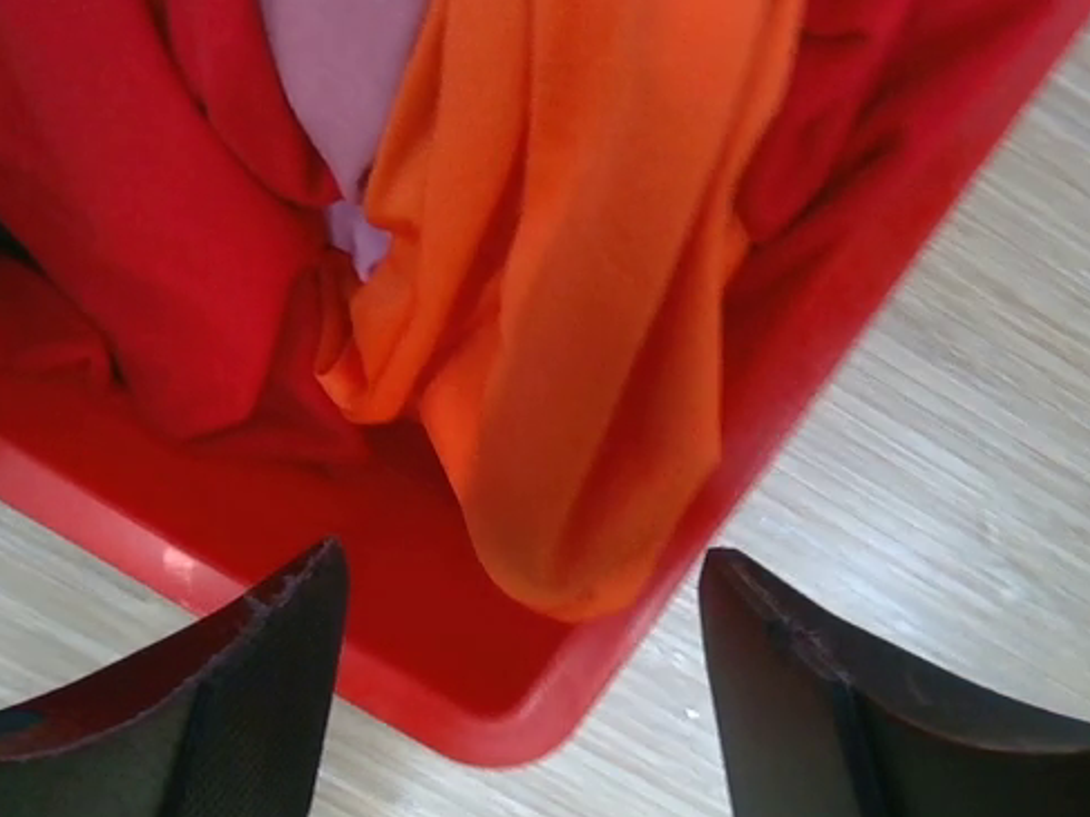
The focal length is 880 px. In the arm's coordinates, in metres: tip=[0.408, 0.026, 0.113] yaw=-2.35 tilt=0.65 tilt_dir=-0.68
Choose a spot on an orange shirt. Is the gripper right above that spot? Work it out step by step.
Orange shirt: at (595, 81)
Where the gripper would land: (532, 556)
Error right in the image ≈ 0.010 m
Error up in the image ≈ 0.073 m
Image right, in the arm's axes = (cos(yaw), sin(yaw)) = (cos(-2.35), sin(-2.35)) = (-0.703, -0.711)
Image up, in the arm's axes = (-sin(yaw), cos(yaw)) = (0.711, -0.703)
Move = error right × image right + error up × image up = 0.010 × (-0.703, -0.711) + 0.073 × (0.711, -0.703) = (0.045, -0.058) m
New position = tip + move = (0.408, 0.026) + (0.045, -0.058) = (0.453, -0.032) m
Distance to move = √(0.045² + (-0.058)²) = 0.073 m
Lined up (within 0.02 m)? 0.073 ≥ 0.02, so no
